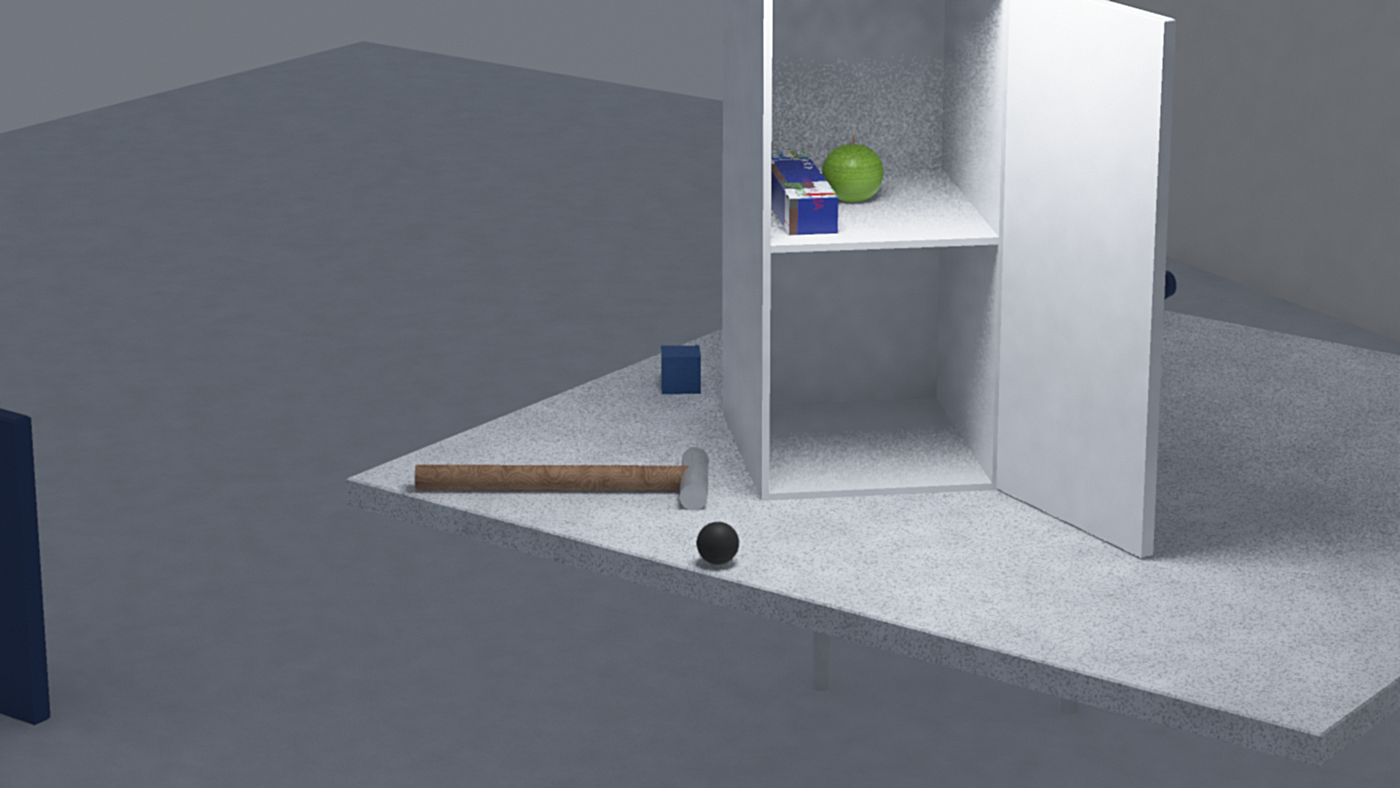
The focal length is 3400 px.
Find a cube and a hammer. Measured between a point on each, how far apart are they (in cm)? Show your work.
Cube: pixel (681, 369), depth: about 359.3 cm
Hammer: pixel (576, 477), depth: about 329.6 cm
Offset across the image: about 14.7 cm
Depth offset = 359.3 - 329.6 = 29.7 cm
Total distance = sqrt(offset across the image^2 + depth offset^2) = sqrt(14.7^2 + 29.7^2) = 33.1 cm
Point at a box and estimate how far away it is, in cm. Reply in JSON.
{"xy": [802, 194], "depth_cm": 324.0}
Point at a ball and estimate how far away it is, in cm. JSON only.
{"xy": [717, 543], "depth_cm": 309.7}
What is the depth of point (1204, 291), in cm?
724.5
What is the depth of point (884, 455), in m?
3.390
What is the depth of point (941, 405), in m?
3.541
